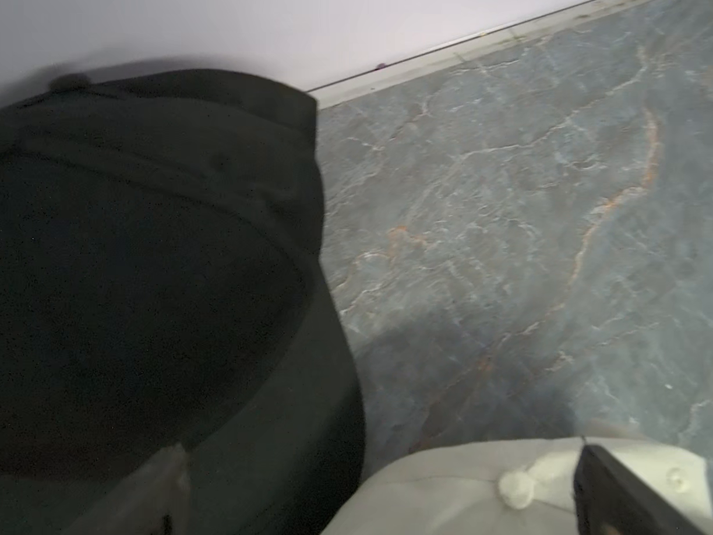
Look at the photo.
Prompt: am i left of the cap at pixel (458, 524)
Write 1 for yes and 0 for no.
Response: 1

Prompt: up or down in the cam view to aim at the cap at pixel (458, 524)
Response: down

Prompt: Give the along-axis distance from the fingertip plane to the cap at pixel (458, 524). In centimetres, please. Round it. Don't use digits.
Response: three centimetres

